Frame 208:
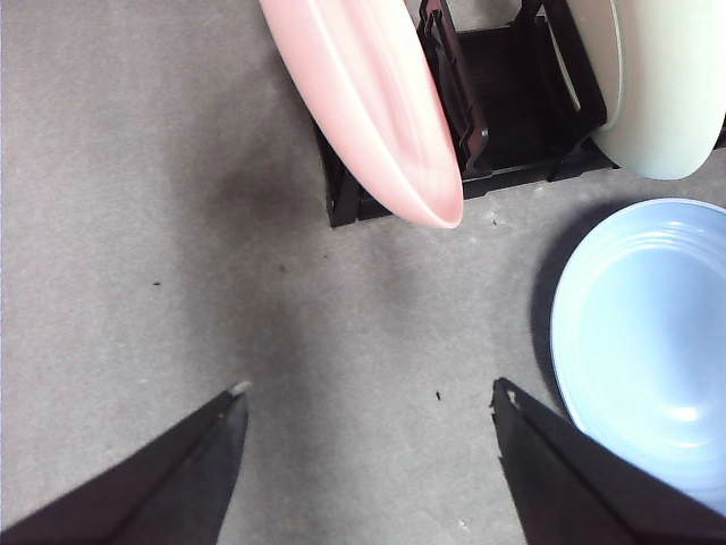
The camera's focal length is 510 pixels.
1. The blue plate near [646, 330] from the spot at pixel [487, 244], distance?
Approx. 12.0 centimetres.
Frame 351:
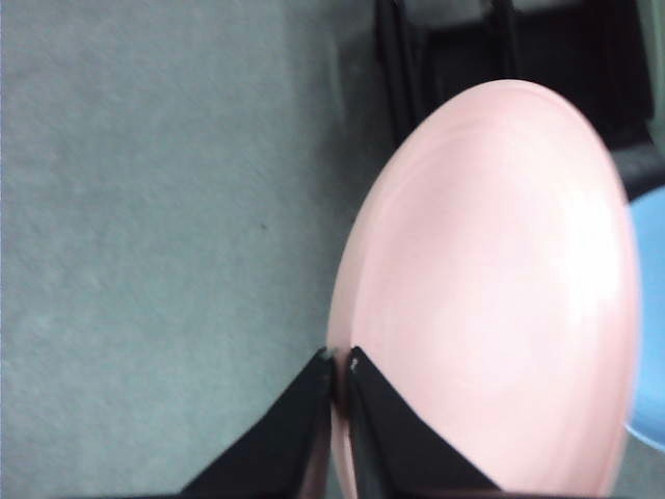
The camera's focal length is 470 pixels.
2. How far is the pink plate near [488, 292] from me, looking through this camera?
Approx. 19.0 centimetres.
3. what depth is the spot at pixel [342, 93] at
Approx. 38.0 centimetres.
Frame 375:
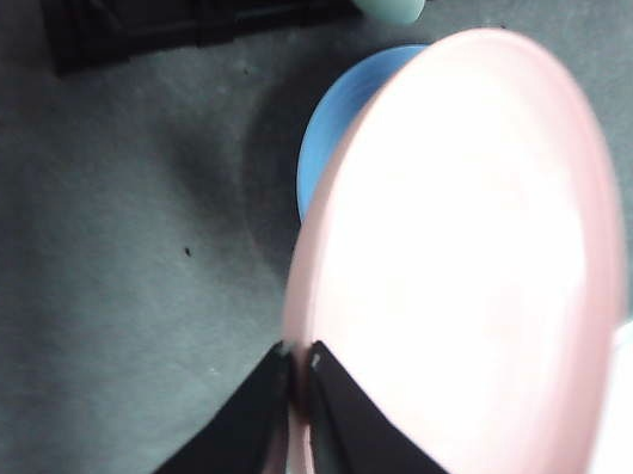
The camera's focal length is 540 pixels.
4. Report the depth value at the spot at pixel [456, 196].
Approx. 19.6 centimetres.
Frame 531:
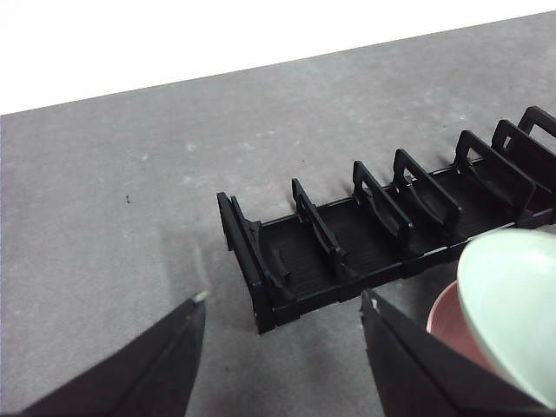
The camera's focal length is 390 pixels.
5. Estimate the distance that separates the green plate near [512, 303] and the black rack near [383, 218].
Approx. 15.4 centimetres.
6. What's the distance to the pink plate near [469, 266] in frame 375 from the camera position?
Approx. 20.5 centimetres.
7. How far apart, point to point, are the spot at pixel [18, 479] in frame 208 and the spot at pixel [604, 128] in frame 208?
Approx. 37.5 centimetres.
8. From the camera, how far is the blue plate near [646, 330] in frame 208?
Approx. 34.6 centimetres.
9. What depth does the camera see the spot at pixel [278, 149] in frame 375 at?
Approx. 35.2 centimetres.
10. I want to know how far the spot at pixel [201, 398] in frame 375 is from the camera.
Approx. 32.1 centimetres.
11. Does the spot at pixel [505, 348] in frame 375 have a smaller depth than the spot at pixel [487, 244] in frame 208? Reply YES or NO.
YES.
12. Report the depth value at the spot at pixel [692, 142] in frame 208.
Approx. 24.4 centimetres.
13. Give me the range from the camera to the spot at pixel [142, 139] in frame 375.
Approx. 32.0 centimetres.
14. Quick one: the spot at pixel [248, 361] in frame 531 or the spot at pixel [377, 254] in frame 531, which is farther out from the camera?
The spot at pixel [377, 254] in frame 531.
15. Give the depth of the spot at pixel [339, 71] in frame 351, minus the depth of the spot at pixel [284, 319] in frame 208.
6.8 centimetres.
